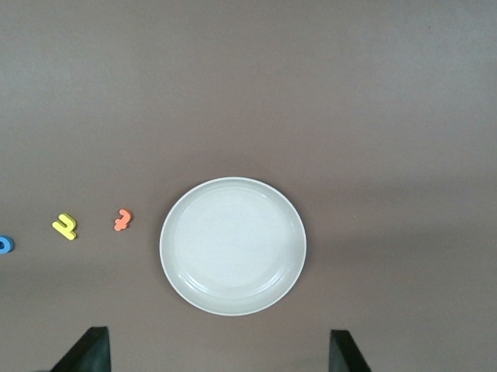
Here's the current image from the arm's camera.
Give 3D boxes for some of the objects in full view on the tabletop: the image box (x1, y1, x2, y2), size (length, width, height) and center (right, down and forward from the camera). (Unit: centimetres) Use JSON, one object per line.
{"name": "white plate", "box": [160, 177, 306, 316], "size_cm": [19.4, 19.2, 1.8], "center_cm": [-2.1, 8.5, 52.2]}

